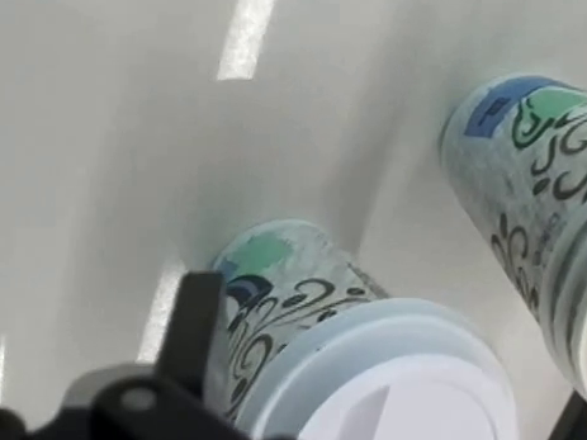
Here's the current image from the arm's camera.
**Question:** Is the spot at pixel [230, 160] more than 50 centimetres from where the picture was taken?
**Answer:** No

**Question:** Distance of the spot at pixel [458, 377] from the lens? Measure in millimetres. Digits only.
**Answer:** 264

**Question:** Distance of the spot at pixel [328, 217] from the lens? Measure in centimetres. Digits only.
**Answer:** 37.2

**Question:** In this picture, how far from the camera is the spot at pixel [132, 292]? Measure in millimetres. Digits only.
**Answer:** 365

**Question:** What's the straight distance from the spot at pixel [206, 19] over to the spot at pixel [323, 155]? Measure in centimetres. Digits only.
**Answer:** 7.2

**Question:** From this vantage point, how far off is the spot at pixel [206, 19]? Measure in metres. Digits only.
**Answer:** 0.323

